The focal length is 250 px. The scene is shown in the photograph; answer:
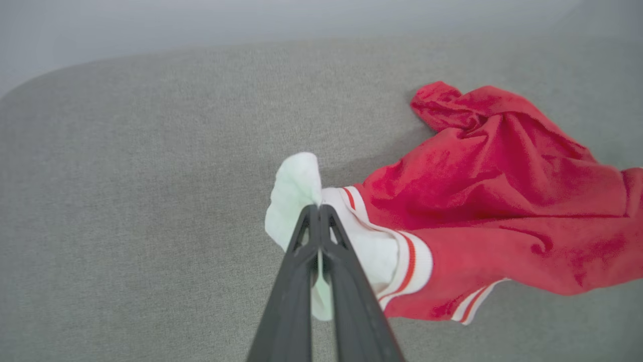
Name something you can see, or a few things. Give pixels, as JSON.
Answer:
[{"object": "garment", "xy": [502, 200]}]

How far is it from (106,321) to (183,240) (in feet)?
0.339

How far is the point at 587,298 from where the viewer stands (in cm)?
25.5

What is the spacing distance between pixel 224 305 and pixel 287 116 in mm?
203

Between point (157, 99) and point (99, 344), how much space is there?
0.256 meters

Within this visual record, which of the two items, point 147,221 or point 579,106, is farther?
point 579,106

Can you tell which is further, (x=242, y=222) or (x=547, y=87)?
(x=547, y=87)

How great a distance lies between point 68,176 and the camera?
0.255 m

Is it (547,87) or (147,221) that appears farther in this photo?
(547,87)

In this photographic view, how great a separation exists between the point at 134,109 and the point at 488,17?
1.788 feet

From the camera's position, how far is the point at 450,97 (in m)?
0.293

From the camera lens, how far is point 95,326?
22.1 cm

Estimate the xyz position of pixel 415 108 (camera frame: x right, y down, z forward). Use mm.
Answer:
(113, -78, 291)

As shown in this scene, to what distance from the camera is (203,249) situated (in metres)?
0.239

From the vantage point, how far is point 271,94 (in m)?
0.286

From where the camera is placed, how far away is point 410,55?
31.6 centimetres

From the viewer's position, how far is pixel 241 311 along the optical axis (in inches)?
9.01

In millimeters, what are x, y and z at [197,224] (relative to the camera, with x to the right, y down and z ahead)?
(-123, 51, 245)
